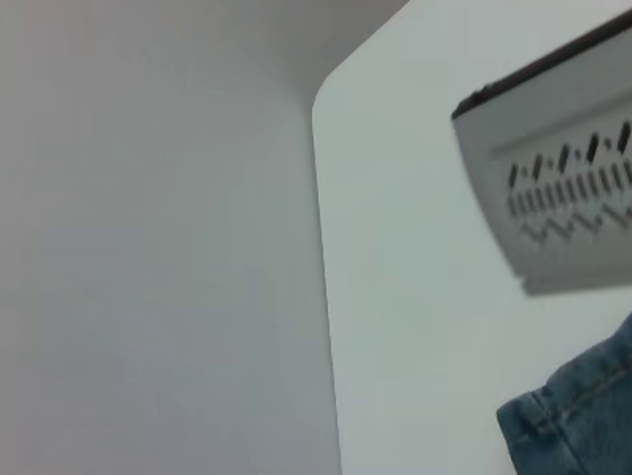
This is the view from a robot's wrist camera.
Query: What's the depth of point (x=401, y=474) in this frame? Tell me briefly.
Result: Approximately 354 millimetres.
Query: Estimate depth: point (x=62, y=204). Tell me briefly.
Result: Looks like 370 millimetres.
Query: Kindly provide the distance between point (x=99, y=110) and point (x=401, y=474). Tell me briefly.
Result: Best guess: 188 millimetres.
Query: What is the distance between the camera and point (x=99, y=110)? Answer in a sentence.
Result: That's 397 millimetres.
